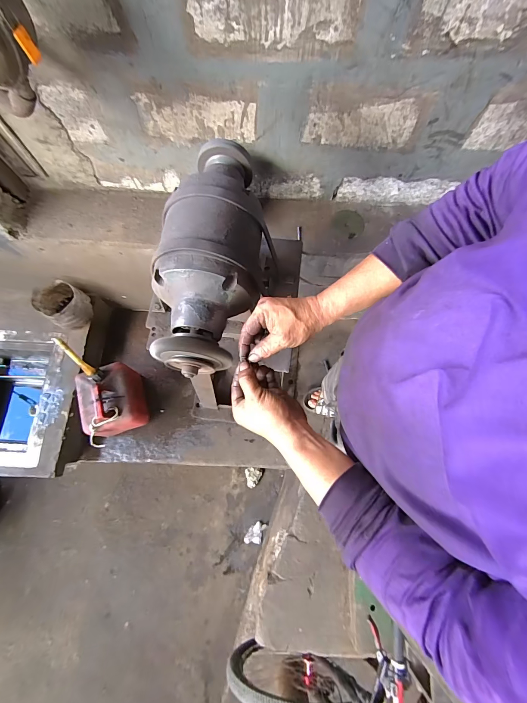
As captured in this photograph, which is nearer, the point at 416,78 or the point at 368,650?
the point at 416,78

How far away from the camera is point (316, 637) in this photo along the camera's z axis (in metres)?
1.105

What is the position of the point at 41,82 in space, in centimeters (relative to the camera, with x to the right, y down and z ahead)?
(-51.9, -62.8, 72.6)

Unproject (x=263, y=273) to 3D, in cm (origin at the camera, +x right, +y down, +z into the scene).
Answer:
(0.0, -16.9, 67.2)

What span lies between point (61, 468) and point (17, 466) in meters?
0.151

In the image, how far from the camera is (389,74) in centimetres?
67.7

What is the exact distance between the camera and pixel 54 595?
1803 millimetres

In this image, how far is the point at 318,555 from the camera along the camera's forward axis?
1.173 meters

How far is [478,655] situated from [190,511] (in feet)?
6.482

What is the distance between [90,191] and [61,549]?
2027mm

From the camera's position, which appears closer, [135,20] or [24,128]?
[135,20]

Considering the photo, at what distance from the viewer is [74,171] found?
948mm

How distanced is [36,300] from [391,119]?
133.9 centimetres

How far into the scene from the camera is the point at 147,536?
1.874 meters

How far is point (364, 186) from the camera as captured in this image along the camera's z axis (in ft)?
3.153

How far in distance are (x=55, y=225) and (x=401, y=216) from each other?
1121 millimetres

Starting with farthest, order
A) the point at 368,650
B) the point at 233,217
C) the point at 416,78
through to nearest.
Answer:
the point at 368,650 → the point at 416,78 → the point at 233,217

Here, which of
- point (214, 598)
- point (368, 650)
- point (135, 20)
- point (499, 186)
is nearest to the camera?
point (499, 186)

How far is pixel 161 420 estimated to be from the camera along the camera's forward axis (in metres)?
1.326

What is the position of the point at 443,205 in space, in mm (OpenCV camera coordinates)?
(213, -173, 367)

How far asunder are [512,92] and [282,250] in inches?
24.76

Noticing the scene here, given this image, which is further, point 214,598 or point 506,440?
point 214,598

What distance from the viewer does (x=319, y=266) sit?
3.444 ft
